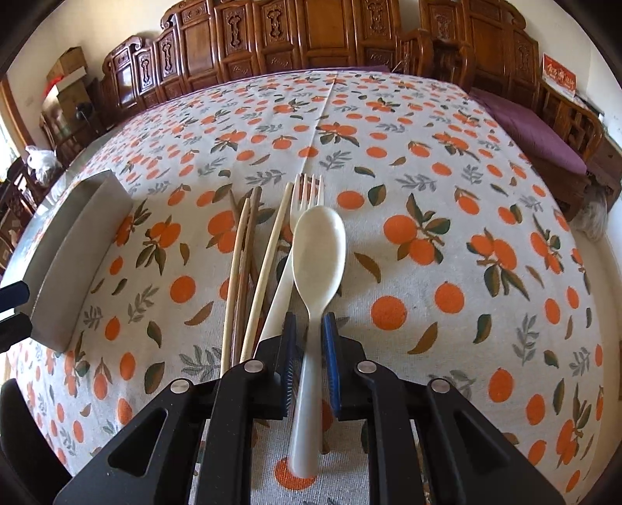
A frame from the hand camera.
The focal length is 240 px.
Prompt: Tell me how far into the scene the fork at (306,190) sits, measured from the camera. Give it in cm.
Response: Approx. 18.9 cm

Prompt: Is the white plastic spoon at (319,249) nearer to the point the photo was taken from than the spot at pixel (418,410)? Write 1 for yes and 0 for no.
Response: 0

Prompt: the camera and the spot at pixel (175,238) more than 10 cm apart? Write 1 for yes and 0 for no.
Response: 1

